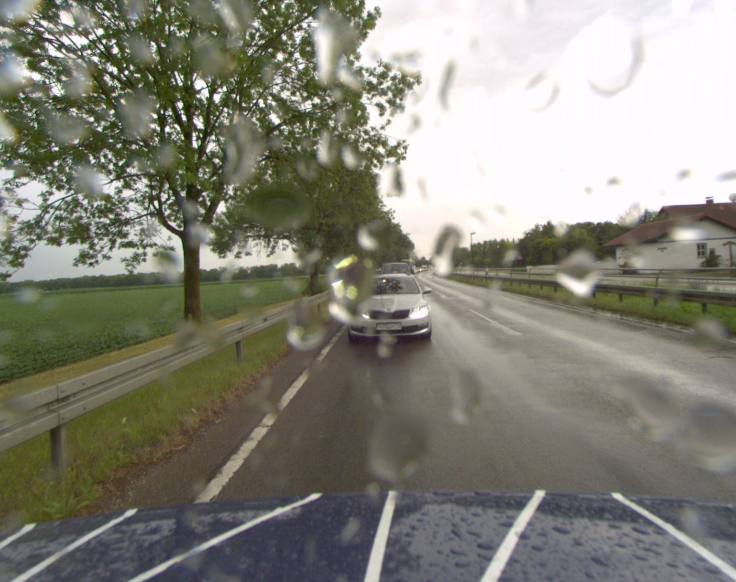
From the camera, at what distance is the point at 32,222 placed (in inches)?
464

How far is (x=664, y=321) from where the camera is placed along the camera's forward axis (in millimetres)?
10489

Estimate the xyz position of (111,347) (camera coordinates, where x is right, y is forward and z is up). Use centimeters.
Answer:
(-1028, 1844, -225)

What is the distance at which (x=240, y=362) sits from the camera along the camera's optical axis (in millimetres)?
7962

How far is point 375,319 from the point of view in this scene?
8.63m

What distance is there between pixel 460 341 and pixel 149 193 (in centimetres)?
1161

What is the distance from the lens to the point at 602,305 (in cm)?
1416

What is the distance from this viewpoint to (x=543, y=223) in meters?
68.9

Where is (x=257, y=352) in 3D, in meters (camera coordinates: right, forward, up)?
(-2.21, 9.14, -1.23)

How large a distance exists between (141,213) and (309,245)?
50.1 feet

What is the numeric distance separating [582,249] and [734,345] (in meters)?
40.4

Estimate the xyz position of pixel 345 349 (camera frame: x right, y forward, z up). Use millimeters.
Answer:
(-418, 9118, -1206)

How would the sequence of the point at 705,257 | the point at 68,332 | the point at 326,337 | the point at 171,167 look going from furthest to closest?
the point at 705,257 → the point at 68,332 → the point at 326,337 → the point at 171,167

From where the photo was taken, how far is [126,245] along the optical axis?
622 inches

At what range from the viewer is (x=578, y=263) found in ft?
145

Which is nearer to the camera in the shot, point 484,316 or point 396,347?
point 396,347

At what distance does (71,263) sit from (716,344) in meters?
16.4

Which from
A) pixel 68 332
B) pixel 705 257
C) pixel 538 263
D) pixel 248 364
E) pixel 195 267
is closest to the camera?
pixel 248 364

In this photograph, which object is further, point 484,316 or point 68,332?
point 68,332

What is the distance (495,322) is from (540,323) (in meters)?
1.26

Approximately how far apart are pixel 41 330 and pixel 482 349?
2831cm

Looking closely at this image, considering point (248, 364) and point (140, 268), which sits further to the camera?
point (140, 268)

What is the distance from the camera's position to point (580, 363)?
7.06 metres
